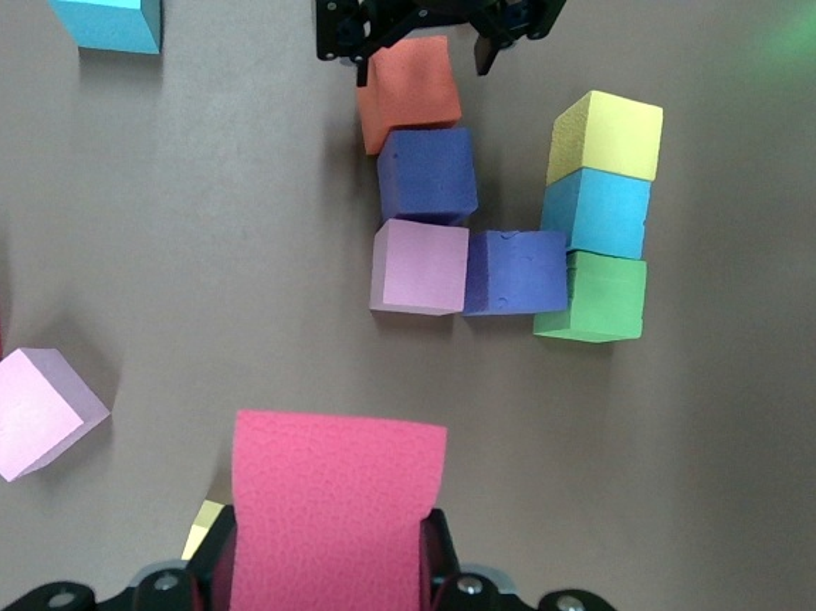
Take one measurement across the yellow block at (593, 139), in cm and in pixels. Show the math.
Actual size ≈ 8.4 cm
Edges: (552, 134), (659, 148)
Apparent size = √((659 - 552)² + (148 - 134)²) = 108 px
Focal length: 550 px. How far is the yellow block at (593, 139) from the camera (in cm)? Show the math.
Depth = focal length · actual size / apparent size = 550 · 8.4 / 108 = 42.8 cm
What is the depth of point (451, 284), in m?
0.39
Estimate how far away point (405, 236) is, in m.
0.39
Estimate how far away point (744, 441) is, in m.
0.50
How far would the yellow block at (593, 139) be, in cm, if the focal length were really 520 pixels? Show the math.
Depth = focal length · actual size / apparent size = 520 · 8.4 / 108 = 40.4 cm
